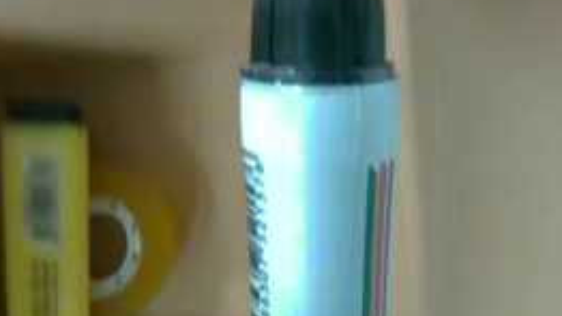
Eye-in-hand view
Looking through the camera, point (301, 235) is about 7 centimeters away.
In camera coordinates, point (451, 117) has a depth of 17 centimeters.
The camera sees point (35, 209) at a depth of 22 centimeters.
As the crow flies, point (110, 84) to point (451, 117) is 13 centimeters.
The distance from the camera to point (110, 84) comes out to 25 centimeters.
The nearer to the camera, of point (24, 69) and point (507, 280), is point (507, 280).
The vector from point (35, 209) to point (301, 235) has a length of 17 centimeters.
Point (374, 233) is at a depth of 7 centimeters.
